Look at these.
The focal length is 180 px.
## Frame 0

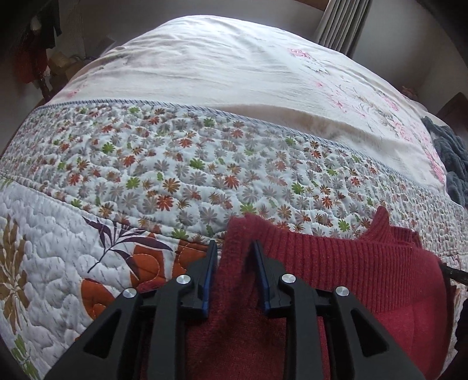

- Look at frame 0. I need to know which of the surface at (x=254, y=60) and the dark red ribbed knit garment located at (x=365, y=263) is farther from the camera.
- The surface at (x=254, y=60)
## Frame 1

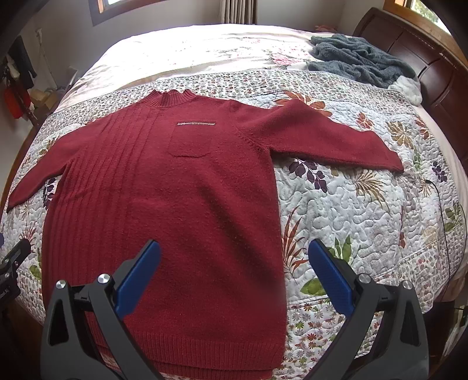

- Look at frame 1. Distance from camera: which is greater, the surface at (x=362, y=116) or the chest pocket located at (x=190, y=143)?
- The surface at (x=362, y=116)
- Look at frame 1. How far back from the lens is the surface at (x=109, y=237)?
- About 9.3 in
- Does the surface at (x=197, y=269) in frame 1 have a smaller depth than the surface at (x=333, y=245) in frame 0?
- No
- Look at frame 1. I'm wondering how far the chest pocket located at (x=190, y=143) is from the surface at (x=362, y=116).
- About 18.9 in
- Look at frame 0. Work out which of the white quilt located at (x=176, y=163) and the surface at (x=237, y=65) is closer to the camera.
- The white quilt located at (x=176, y=163)
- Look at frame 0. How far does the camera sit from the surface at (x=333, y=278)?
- About 4.4 in
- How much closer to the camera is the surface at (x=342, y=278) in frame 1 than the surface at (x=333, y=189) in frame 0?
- 4.0 in
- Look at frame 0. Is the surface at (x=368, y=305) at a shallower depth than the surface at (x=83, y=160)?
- Yes
